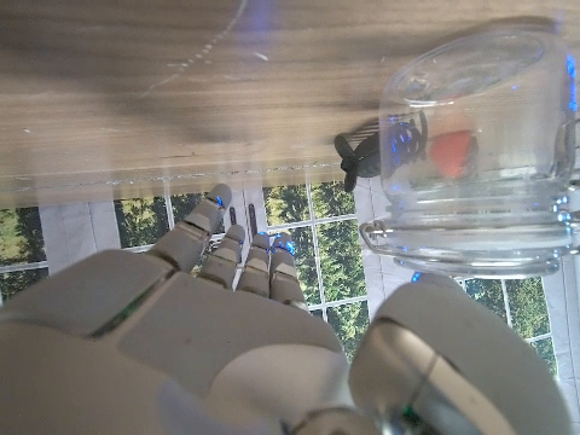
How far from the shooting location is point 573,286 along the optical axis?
77.9 cm

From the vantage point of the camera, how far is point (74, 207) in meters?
0.60

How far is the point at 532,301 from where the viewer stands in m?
0.75

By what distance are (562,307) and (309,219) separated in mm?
783

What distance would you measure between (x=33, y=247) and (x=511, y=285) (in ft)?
3.92

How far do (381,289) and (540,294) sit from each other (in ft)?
1.61

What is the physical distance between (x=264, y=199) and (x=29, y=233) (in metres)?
0.51

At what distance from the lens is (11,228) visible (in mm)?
590

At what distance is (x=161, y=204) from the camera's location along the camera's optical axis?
62.2 centimetres

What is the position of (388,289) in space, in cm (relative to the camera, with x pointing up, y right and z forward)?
(-17.1, 25.2, 68.5)

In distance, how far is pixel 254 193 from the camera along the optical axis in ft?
2.12

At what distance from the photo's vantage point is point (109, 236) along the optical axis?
61.1 cm

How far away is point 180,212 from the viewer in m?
0.63

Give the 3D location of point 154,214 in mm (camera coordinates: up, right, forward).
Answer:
(6, -310, 621)
